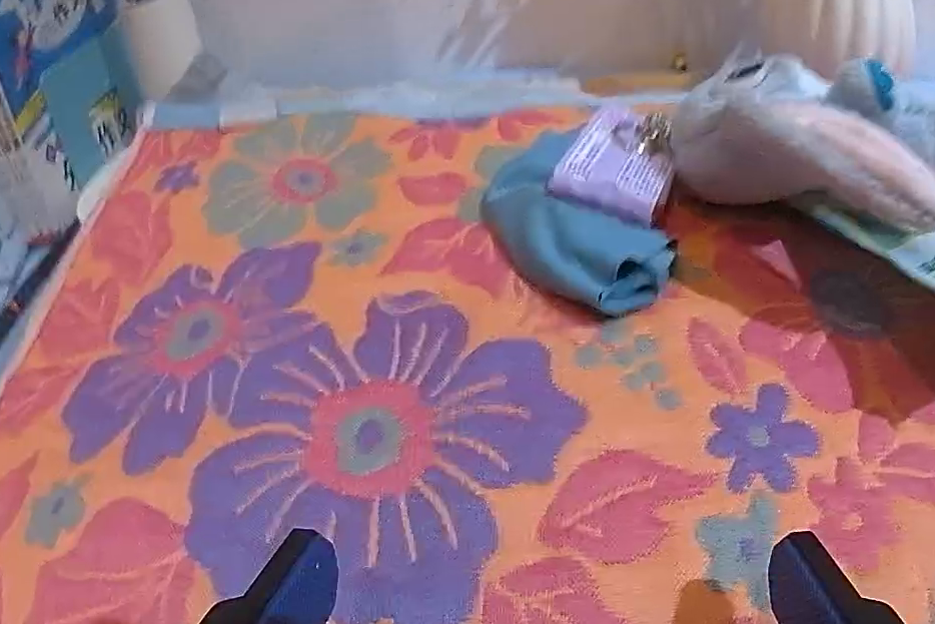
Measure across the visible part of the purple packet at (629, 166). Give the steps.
True size ≈ 4.0 cm
Edges: (570, 145), (670, 181)
Apparent size = sqrt((670 - 570)^2 + (181 - 145)^2) = 106 px
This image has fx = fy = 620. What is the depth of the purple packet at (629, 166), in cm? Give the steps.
Depth = focal length * true size / apparent size = 620 * 4.0 / 106 = 23.4 cm
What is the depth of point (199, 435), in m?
0.166
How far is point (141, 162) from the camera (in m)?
0.264
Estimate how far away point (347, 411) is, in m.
0.171
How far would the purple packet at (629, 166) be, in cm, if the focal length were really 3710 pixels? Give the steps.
Depth = focal length * true size / apparent size = 3710 * 4.0 / 106 = 140.0 cm
